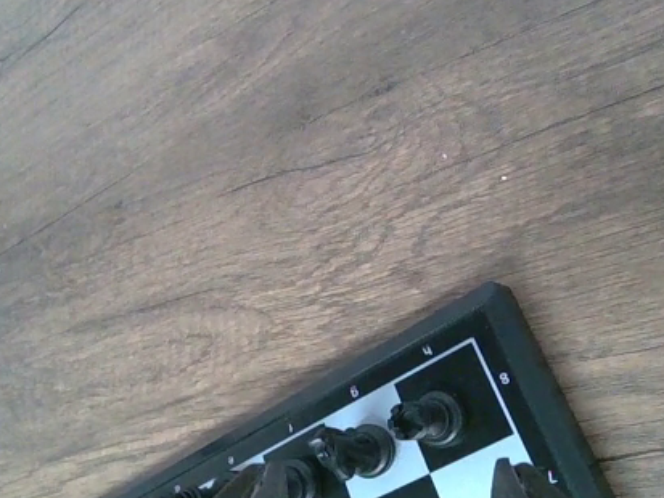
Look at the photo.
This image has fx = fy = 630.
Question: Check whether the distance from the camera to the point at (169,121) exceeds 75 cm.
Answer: no

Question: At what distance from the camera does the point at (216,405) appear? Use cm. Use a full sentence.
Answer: From the lens, the point at (216,405) is about 28.0 cm away.

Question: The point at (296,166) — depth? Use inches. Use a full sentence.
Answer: Along the camera's viewing axis, the point at (296,166) is 11.1 in out.

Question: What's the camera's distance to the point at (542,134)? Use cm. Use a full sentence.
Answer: From the viewpoint of this photo, the point at (542,134) is 21.7 cm away.

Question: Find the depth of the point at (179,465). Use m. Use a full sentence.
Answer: In camera coordinates, the point at (179,465) has a depth of 0.262 m.

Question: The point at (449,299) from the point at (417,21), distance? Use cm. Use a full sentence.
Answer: The Euclidean distance from the point at (449,299) to the point at (417,21) measures 11.7 cm.

